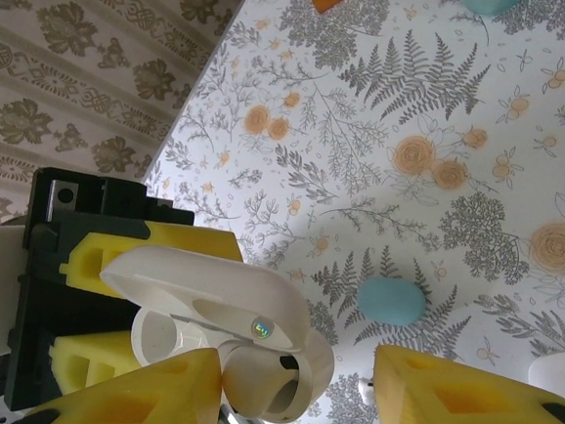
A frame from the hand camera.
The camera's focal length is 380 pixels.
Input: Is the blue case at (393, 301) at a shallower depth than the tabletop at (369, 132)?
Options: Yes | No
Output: Yes
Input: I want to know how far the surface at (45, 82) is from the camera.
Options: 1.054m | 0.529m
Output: 0.529m
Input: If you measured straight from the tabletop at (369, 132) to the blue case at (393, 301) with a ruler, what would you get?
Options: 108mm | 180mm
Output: 180mm
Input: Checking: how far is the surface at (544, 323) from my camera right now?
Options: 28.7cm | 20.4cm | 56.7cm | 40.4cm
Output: 28.7cm
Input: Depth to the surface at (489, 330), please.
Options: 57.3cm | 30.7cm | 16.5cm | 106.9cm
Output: 30.7cm
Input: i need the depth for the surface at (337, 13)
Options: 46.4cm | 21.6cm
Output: 46.4cm
